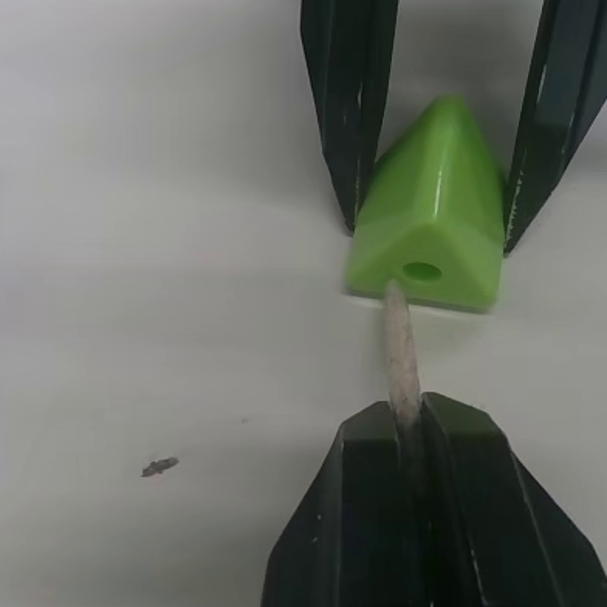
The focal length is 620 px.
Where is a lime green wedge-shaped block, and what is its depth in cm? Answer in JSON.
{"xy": [431, 223], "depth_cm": 10.7}
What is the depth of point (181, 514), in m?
0.115
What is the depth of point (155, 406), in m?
0.123
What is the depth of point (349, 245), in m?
0.133
